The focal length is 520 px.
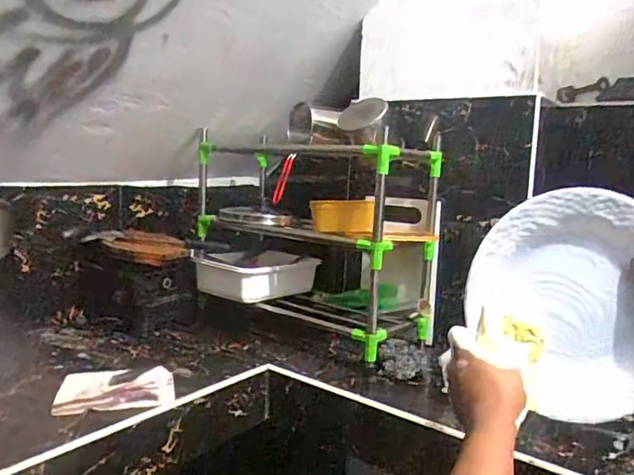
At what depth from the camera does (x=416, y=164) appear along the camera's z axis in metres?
1.204

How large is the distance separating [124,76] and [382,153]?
58.1 centimetres

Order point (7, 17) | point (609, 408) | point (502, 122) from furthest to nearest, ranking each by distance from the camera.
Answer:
1. point (502, 122)
2. point (7, 17)
3. point (609, 408)

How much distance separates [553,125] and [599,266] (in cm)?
67.1

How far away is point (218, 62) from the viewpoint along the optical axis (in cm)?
129.2

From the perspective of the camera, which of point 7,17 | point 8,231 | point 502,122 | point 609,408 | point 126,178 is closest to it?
point 609,408

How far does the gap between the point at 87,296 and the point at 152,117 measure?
48.6 centimetres

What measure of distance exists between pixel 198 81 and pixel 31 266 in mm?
616

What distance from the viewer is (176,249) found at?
4.303 ft

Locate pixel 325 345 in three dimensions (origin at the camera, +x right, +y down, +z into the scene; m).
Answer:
(0.022, 0.273, 1.326)

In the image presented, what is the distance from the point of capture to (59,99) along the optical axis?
1.083 meters

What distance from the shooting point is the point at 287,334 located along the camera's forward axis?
4.665ft

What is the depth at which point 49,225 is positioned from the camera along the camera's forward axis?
131.7 cm

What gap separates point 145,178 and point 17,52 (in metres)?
0.578

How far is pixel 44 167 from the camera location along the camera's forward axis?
1.235 meters

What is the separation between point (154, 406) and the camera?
0.932 meters

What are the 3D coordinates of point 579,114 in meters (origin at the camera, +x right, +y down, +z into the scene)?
(0.603, -0.283, 1.192)

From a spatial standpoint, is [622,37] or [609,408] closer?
[609,408]

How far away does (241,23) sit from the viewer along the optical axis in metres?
1.157

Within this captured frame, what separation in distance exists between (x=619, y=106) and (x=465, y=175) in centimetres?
36.4

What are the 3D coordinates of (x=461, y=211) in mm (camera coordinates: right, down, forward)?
(339, -62, 1224)

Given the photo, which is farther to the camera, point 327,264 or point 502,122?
point 327,264

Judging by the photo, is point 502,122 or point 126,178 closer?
point 502,122
